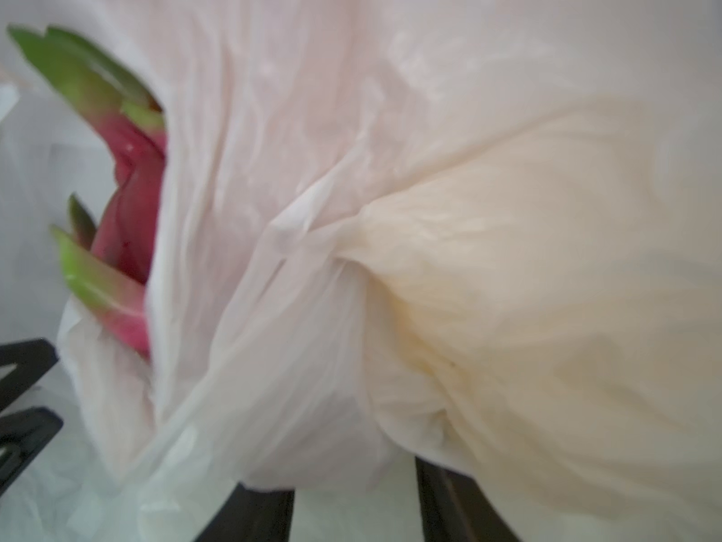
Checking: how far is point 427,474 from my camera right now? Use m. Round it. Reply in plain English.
Along the camera's viewing axis, point 427,474 is 0.08 meters out.
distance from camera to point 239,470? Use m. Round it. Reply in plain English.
The range from the camera to point 239,470 is 0.08 meters.
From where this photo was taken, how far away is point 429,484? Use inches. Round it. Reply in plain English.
The distance between the lens and point 429,484 is 3 inches.
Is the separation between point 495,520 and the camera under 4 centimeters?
No
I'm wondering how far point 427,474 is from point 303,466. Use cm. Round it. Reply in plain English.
Between point 303,466 and point 427,474, the distance is 3 centimeters.
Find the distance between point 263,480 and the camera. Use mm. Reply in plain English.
Measured from the camera, point 263,480 is 68 millimeters away.
